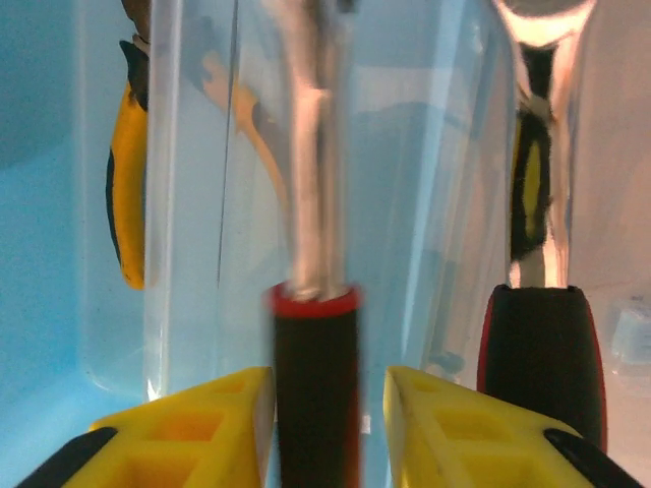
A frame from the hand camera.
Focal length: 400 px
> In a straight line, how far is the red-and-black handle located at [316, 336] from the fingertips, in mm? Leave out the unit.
27
